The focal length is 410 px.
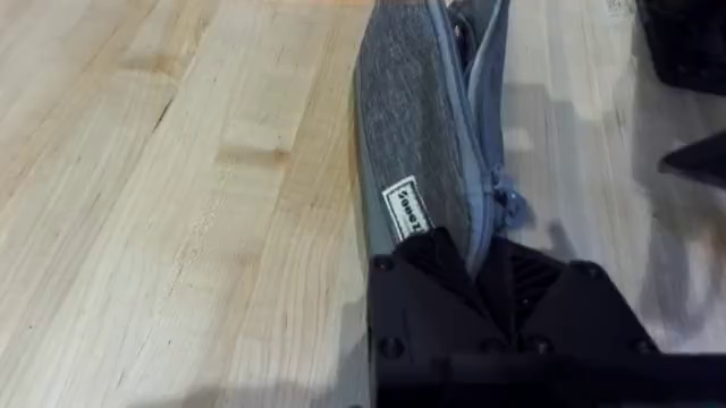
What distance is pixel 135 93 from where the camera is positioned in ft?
0.937

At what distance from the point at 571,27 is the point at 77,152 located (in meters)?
0.413

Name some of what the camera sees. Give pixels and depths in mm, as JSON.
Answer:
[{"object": "small white label", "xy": [410, 212], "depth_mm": 219}]

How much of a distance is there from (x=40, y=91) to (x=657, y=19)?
0.514 meters

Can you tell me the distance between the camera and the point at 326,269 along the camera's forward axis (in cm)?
24.2

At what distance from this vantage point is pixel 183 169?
0.262 m

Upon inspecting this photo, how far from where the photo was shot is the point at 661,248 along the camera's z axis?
27.7cm

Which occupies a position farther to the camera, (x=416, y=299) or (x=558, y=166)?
(x=558, y=166)

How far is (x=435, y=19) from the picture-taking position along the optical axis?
196 millimetres

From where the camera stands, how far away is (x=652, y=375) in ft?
0.359

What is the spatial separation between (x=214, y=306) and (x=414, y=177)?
0.128 meters

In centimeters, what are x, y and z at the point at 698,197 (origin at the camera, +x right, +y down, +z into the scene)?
(24.7, -0.7, 30.2)

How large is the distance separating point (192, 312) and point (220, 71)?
177 mm

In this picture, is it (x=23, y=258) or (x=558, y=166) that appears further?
(x=558, y=166)

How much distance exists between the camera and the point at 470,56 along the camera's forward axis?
0.659 feet

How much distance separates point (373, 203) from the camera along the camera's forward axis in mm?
243

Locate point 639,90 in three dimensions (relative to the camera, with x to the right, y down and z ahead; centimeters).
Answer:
(23.7, -10.0, 35.1)

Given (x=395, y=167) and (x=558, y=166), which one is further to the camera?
(x=558, y=166)
